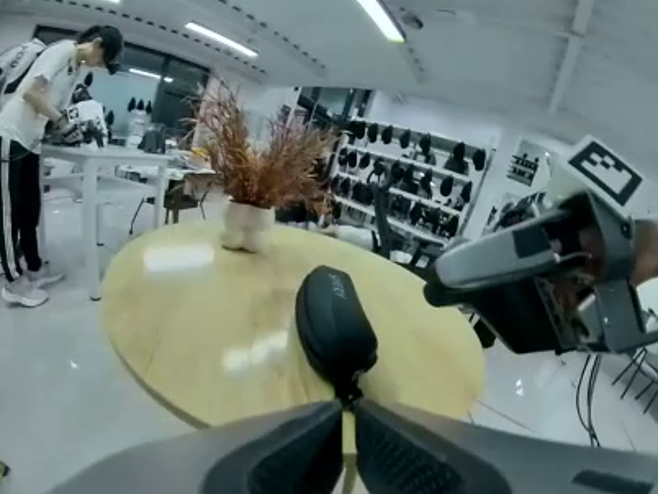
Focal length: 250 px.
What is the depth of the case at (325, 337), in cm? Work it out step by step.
True size ≈ 6.0 cm
Edge pixels: (303, 347), (368, 319)
Size in pixels = √((368 - 303)² + (347 - 319)²) = 71 px
Depth = focal length × true size / size in pixels = 250 × 6.0 / 71 = 21.1 cm
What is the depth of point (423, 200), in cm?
289.5
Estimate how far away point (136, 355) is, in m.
0.153
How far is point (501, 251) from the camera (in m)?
0.140
